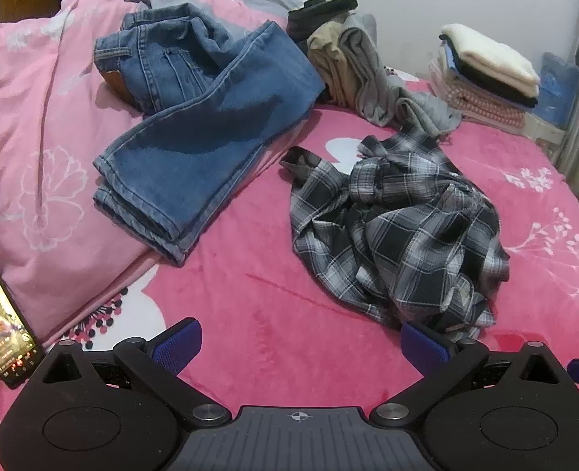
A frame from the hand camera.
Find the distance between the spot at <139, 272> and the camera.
Its depth is about 313 mm.
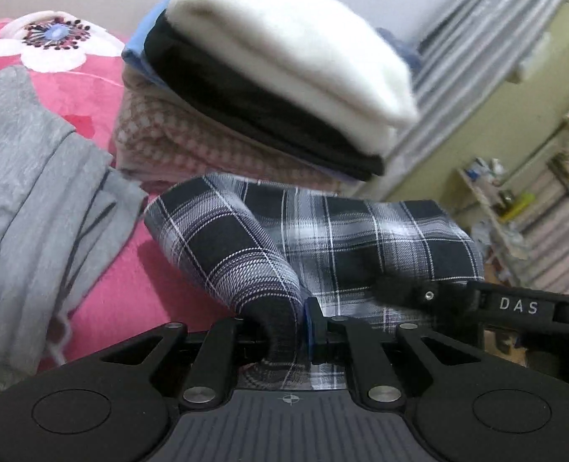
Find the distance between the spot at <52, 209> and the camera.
Its depth is about 153 mm.
